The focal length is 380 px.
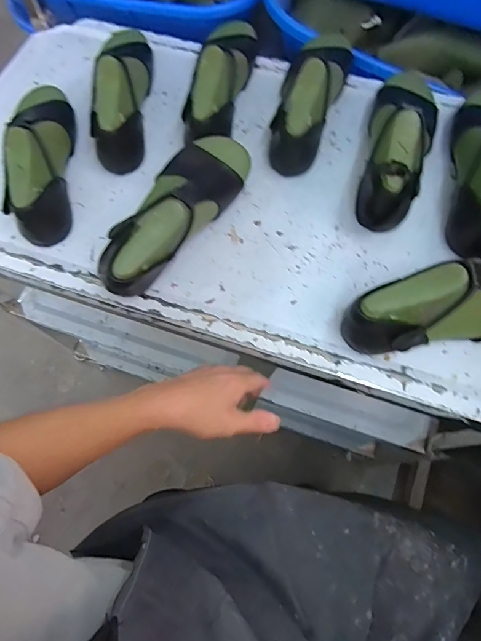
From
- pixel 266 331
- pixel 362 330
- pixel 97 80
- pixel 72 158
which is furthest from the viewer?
pixel 72 158

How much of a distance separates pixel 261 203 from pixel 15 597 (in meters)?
0.440

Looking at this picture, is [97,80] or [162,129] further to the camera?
[162,129]

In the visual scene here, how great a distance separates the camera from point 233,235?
0.481 m

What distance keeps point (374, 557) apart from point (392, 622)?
74 millimetres

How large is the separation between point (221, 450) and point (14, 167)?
82.7 cm

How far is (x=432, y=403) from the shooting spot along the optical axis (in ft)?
1.274

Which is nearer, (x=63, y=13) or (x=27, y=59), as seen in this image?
(x=27, y=59)

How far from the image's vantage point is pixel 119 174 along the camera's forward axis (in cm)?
50.7

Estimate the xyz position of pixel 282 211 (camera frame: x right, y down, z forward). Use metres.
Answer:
(0.054, -0.138, 0.489)

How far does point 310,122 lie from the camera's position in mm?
453

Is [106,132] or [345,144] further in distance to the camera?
[345,144]

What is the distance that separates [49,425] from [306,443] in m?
0.805

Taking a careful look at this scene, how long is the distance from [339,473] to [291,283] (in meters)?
0.743

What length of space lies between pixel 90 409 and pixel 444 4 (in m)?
0.785

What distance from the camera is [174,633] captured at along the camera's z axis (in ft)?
0.782

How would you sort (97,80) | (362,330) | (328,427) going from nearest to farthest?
(362,330) < (97,80) < (328,427)

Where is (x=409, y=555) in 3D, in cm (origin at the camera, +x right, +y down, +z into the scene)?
(21.2, 29.5, 48.3)

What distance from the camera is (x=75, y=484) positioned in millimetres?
1049

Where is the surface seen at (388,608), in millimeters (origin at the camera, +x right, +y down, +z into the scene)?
(178, 346, 463)

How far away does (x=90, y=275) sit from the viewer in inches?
18.23

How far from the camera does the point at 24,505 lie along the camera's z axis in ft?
0.923

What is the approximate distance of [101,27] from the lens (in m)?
0.607
